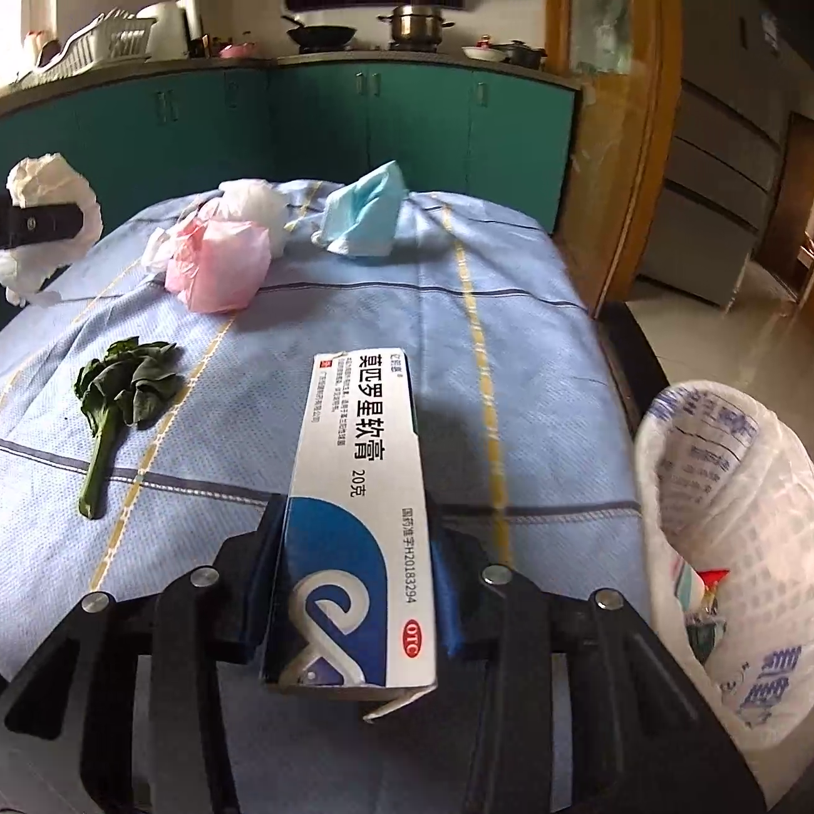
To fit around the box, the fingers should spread 0.039 m.
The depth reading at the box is 0.104 m.
